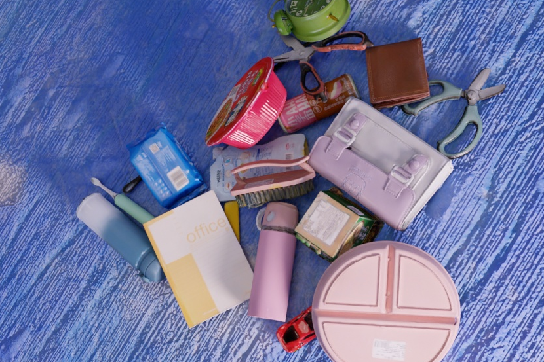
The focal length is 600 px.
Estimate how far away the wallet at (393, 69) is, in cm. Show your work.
Edge pixels: (390, 43), (401, 105)
True size across the line of sight ≈ 10.9 cm
Size in the image = √((401 - 390)² + (105 - 43)²) = 63 px
Depth = focal length · true size / size in the image = 600 · 10.9 / 63 = 103.8 cm
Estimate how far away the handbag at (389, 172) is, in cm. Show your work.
Edge pixels: (329, 126), (429, 199)
True size across the line of sight ≈ 20.6 cm
Size in the image = √((429 - 329)² + (199 - 126)²) = 124 px
Depth = focal length · true size / size in the image = 600 · 20.6 / 124 = 99.7 cm
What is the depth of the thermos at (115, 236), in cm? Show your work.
Edge pixels: (82, 200), (164, 276)
True size across the line of sight ≈ 21.2 cm
Size in the image = √((164 - 82)² + (276 - 200)²) = 112 px
Depth = focal length · true size / size in the image = 600 · 21.2 / 112 = 113.6 cm
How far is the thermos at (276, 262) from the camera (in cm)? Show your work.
Edge pixels: (279, 201), (268, 319)
True size across the line of sight ≈ 20.5 cm
Size in the image = √((279 - 268)² + (319 - 201)²) = 119 px
Depth = focal length · true size / size in the image = 600 · 20.5 / 119 = 103.4 cm
